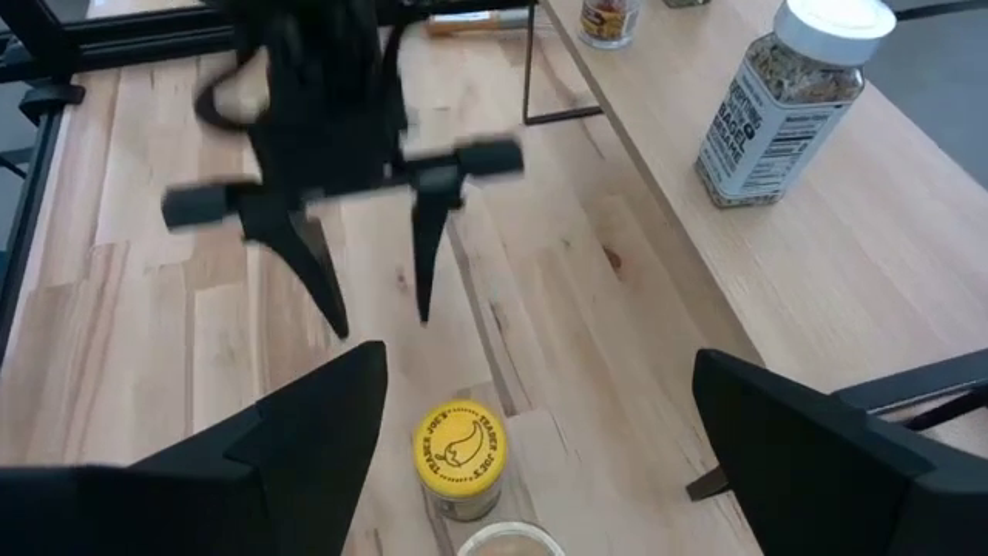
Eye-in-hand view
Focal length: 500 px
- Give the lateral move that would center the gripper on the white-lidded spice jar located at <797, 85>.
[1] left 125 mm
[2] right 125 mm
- 2
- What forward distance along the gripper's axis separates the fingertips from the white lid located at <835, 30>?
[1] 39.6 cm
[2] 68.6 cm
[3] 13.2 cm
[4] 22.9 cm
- 3
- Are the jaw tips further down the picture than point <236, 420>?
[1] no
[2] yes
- 1
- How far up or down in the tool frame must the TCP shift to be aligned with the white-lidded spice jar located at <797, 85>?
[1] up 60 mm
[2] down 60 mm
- 1
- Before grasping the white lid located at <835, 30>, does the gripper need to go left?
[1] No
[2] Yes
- 1
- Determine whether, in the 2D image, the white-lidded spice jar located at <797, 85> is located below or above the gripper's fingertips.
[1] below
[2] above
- 2
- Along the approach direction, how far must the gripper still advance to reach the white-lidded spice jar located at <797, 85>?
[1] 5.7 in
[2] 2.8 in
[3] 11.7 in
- 1
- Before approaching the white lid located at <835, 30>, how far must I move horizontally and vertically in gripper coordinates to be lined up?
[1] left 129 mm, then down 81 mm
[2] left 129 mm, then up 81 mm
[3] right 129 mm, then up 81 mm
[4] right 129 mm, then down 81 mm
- 3
